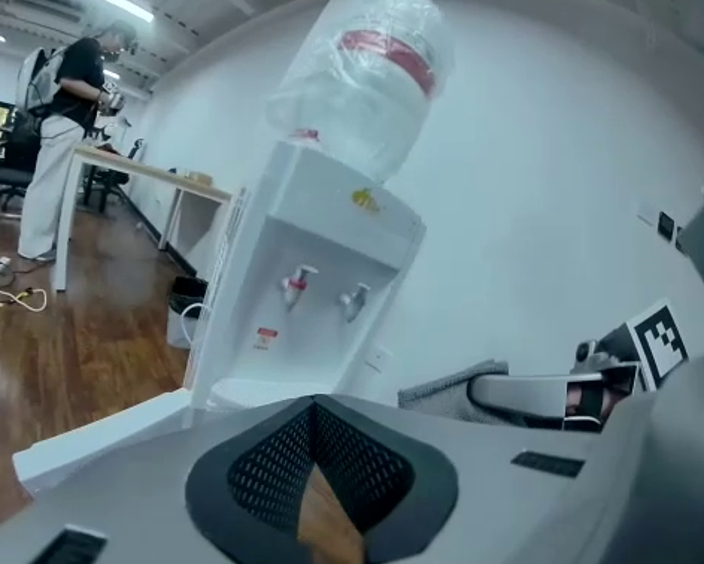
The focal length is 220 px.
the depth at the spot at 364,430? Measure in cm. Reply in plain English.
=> The estimated depth of the spot at 364,430 from the camera is 7.3 cm.
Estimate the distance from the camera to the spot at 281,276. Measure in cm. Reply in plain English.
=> The distance from the camera to the spot at 281,276 is 31.5 cm.
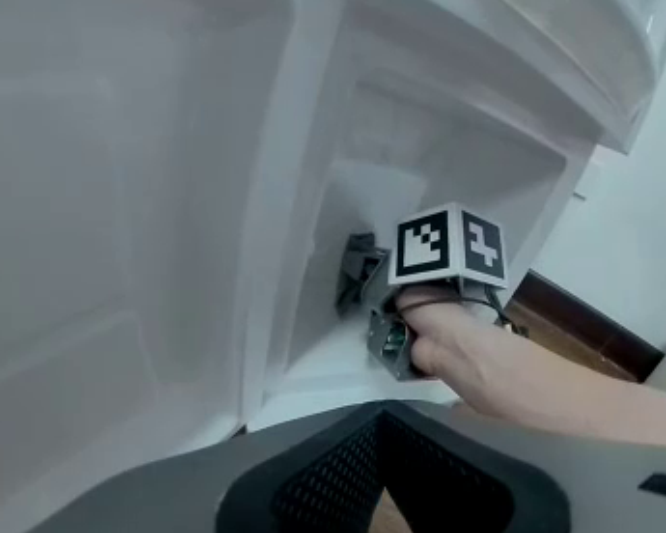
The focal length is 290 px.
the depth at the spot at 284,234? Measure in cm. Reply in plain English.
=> The estimated depth of the spot at 284,234 from the camera is 17.4 cm.
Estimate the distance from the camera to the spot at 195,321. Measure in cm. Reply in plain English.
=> The distance from the camera to the spot at 195,321 is 18.4 cm.
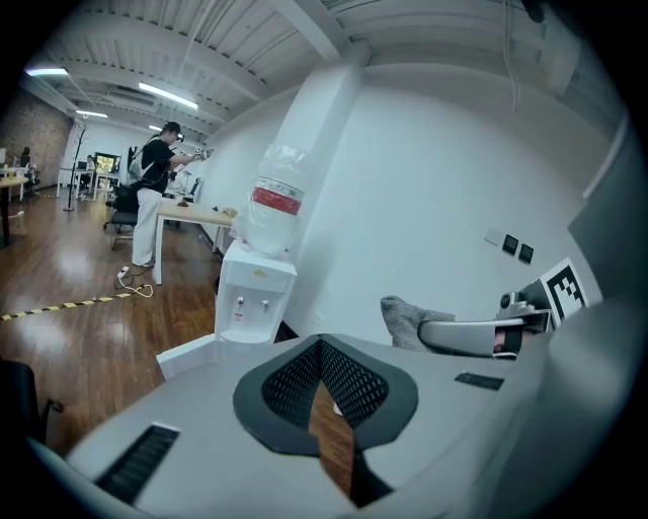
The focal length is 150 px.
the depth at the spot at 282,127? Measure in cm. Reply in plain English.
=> The estimated depth of the spot at 282,127 from the camera is 108.1 cm.
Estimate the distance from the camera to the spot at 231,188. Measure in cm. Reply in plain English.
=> The distance from the camera to the spot at 231,188 is 202.6 cm.
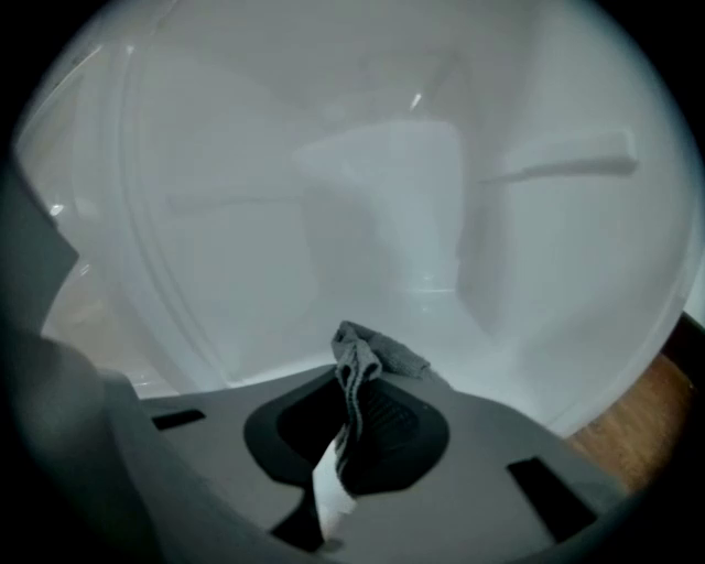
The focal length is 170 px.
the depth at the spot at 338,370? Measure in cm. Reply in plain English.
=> The estimated depth of the spot at 338,370 from the camera is 8.5 cm.
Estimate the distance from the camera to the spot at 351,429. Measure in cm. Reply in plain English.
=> The distance from the camera to the spot at 351,429 is 8.3 cm.
